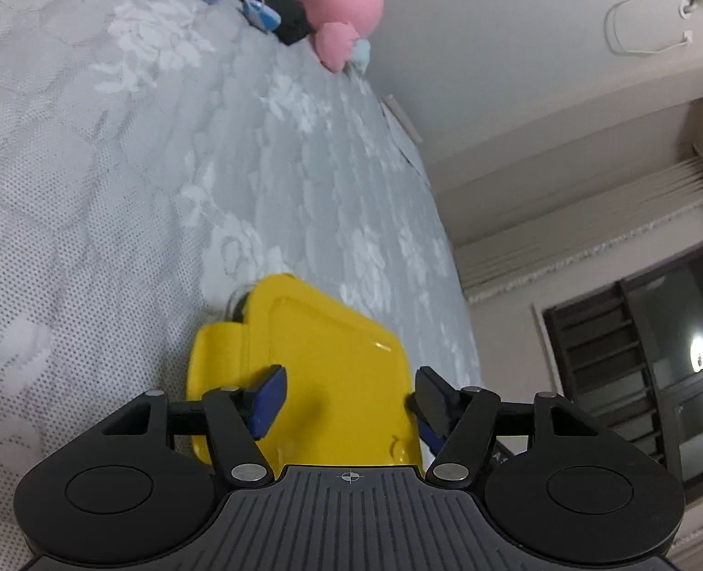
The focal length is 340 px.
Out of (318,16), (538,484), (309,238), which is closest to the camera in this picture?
(538,484)

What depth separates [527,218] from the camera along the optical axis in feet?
5.76

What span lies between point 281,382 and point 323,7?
81.5 centimetres

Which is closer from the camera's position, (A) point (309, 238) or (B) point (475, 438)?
(B) point (475, 438)

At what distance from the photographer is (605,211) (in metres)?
1.50

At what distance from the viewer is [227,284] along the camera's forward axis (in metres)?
0.24

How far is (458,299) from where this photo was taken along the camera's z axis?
0.96 meters

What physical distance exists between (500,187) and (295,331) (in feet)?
5.49

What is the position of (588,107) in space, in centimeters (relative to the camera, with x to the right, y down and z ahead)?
(105.3, -80.2, 110.9)

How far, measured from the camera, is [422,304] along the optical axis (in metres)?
0.64

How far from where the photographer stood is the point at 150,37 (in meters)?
0.22

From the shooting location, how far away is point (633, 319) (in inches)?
55.54

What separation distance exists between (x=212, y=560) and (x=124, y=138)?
25.1 centimetres

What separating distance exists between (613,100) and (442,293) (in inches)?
52.25

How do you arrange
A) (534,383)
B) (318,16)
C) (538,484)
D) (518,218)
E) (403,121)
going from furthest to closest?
(518,218)
(534,383)
(403,121)
(318,16)
(538,484)

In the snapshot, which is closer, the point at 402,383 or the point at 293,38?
the point at 402,383

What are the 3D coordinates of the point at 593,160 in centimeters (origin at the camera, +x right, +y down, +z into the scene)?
(124.1, -65.1, 136.3)

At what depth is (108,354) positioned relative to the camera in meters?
0.14

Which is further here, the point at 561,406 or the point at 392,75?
the point at 392,75

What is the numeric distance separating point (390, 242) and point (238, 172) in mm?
347

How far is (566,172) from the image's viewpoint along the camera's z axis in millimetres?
1453

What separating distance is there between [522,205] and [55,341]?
1.95 meters

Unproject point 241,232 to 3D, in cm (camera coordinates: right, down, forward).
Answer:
(-9.1, -4.4, 27.5)
